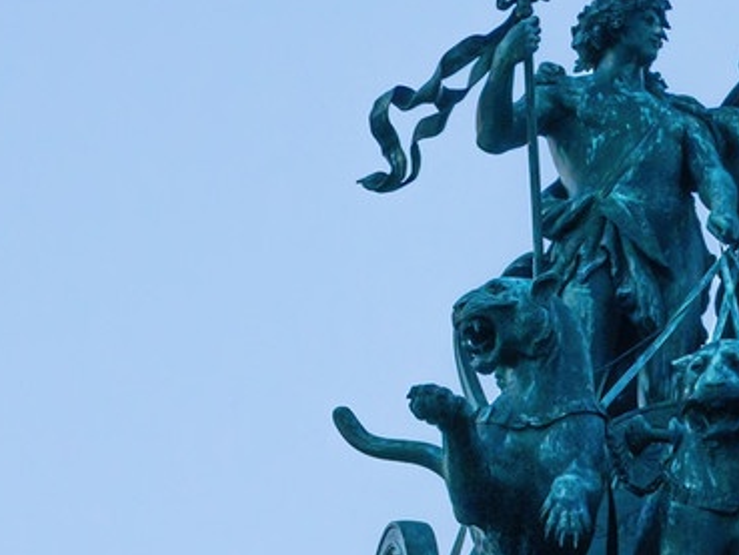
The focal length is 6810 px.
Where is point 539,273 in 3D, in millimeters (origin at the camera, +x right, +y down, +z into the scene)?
(904, -21, 36152)

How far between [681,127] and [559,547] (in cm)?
446

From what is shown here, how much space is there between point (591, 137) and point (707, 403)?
166 inches

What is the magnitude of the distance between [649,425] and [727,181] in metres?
2.41

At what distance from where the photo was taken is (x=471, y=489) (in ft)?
110

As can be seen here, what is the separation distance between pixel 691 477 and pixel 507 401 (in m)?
1.07

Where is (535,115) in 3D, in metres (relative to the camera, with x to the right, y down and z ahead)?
(0.91, -0.88, 37.13)

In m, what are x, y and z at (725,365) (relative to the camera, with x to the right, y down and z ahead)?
(1.75, 0.43, 33.32)

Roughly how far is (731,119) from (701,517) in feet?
15.1

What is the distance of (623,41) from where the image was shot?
37540 millimetres

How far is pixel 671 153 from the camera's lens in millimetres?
37059

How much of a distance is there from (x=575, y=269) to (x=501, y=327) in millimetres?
2833

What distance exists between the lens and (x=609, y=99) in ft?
123

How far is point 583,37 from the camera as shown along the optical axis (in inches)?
1483

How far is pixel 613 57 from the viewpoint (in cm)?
3757

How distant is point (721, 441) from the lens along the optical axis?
3344 centimetres

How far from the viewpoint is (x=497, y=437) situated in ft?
111

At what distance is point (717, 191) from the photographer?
36.7 m
